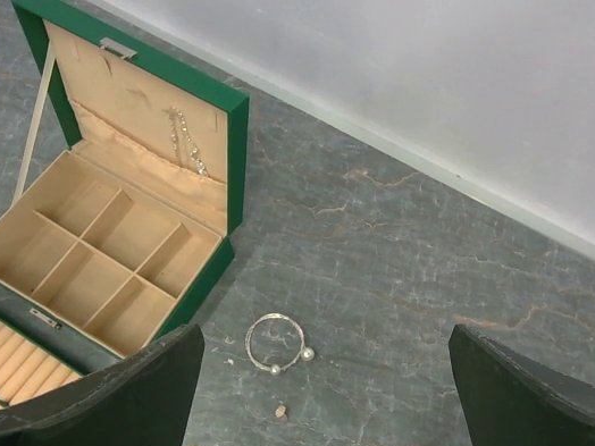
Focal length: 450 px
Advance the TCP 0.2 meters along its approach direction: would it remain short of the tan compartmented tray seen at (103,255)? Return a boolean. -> true
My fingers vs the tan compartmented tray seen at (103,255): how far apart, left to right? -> left 25.8 centimeters
